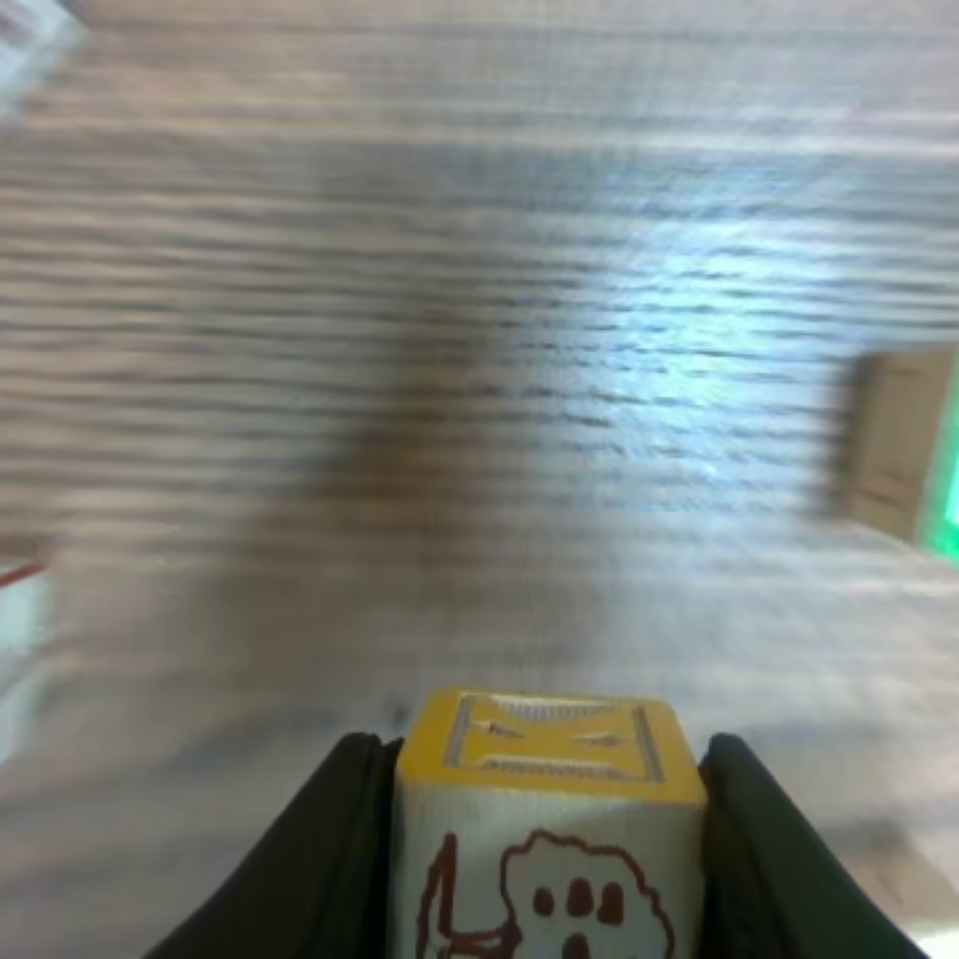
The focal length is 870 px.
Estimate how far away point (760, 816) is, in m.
0.074
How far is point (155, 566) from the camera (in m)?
0.144
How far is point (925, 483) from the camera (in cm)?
11.6
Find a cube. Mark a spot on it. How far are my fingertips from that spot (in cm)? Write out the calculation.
Where the fingertips would meet: pixel (513, 788), depth ≈ 9.5 cm
Cube: pixel (552, 797), depth ≈ 7.7 cm
Forward = object depth - fingertip depth = 7.7 - 9.5 = -1.8 cm
Right of the fingertips ≈ 0.4 cm
Down from the fingertips ≈ -0.5 cm
Distance = sqrt(forward^2 + right^2 + down^2) = sqrt((-1.8)^2 + 0.4^2 + (-0.5)^2) = 1.9 cm
